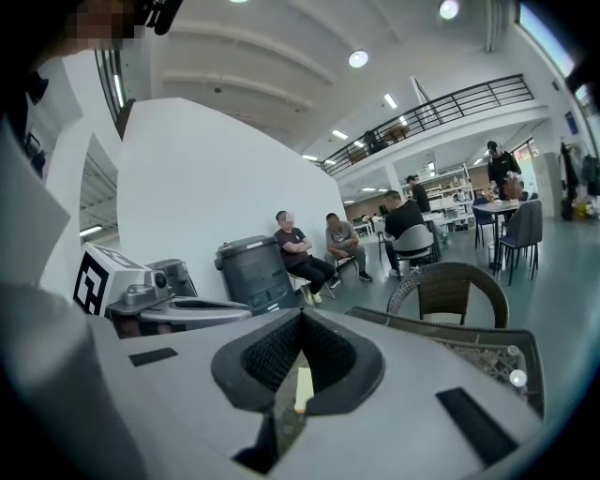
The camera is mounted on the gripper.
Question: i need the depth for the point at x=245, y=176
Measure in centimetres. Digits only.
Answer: 189.8

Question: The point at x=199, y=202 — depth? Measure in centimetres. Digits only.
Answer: 147.9

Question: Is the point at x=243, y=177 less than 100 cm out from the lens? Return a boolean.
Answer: false

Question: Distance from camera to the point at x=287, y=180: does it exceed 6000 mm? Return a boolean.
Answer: false

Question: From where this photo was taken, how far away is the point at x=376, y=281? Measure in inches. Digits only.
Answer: 77.5

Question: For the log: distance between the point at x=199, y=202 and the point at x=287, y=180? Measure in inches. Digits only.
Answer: 57.7

